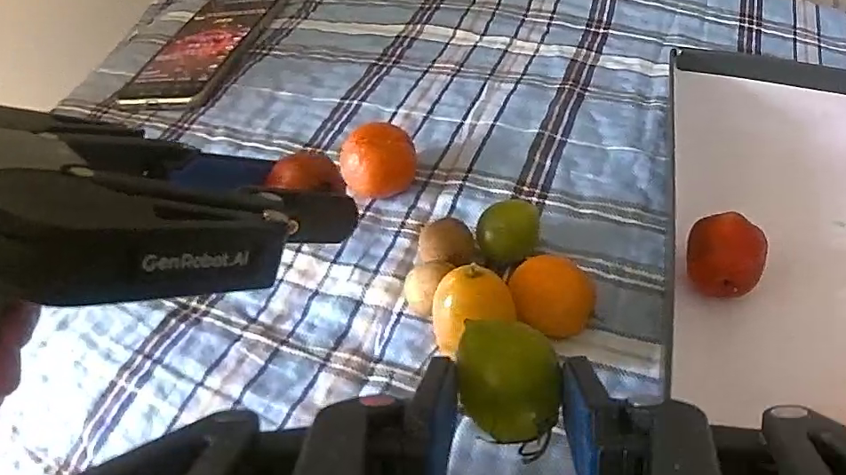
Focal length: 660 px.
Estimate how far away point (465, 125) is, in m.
0.363
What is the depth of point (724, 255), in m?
0.245
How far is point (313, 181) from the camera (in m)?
0.232
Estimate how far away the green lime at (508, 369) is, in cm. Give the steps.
Physical size ≈ 2.6 cm
Opposite edges: (508, 321), (508, 442)
Size in pixels = 442 − 321 = 121 px
Distance = focal length × physical size ÷ size in pixels = 660 × 2.6 ÷ 121 = 14.2 cm
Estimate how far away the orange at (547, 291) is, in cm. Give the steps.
Physical size ≈ 3.4 cm
Opposite edges: (513, 272), (590, 316)
Size in pixels = √((590 − 513)² + (316 − 272)²) = 89 px
Distance = focal length × physical size ÷ size in pixels = 660 × 3.4 ÷ 89 = 25.2 cm
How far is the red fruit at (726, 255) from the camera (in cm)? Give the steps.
Physical size ≈ 3.3 cm
Opposite edges: (726, 212), (726, 296)
Size in pixels = 296 − 212 = 84 px
Distance = focal length × physical size ÷ size in pixels = 660 × 3.3 ÷ 84 = 25.9 cm
